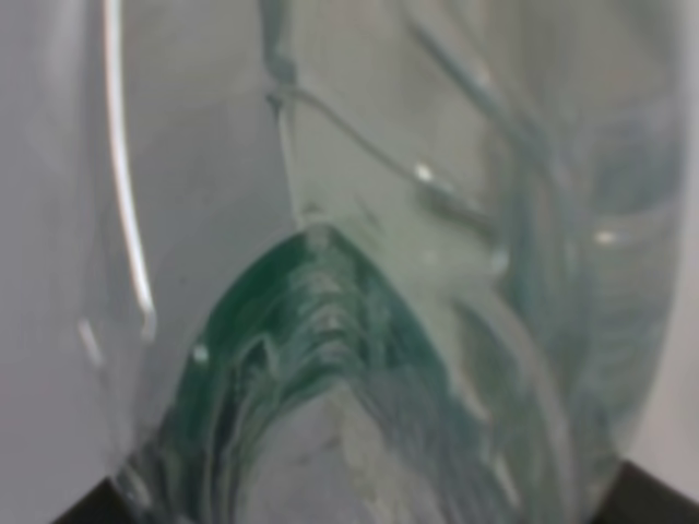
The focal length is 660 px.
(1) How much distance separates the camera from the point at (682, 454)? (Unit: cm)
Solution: 29.7
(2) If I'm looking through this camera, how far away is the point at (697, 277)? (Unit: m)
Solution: 0.252
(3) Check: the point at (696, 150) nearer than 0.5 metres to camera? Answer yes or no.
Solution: yes
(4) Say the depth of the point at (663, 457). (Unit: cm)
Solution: 31.5
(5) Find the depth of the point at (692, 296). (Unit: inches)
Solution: 9.9
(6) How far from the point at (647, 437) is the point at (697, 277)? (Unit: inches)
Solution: 4.2
